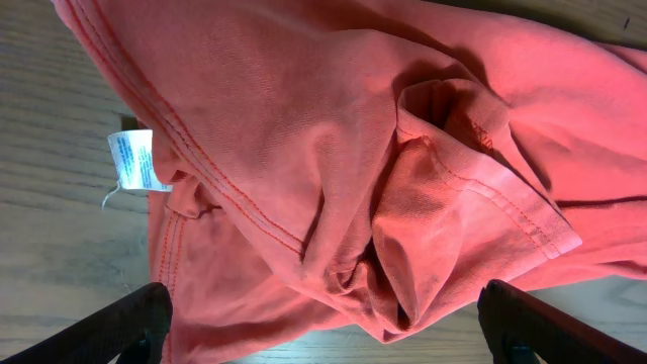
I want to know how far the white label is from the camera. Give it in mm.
151 mm
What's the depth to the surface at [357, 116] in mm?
156 mm
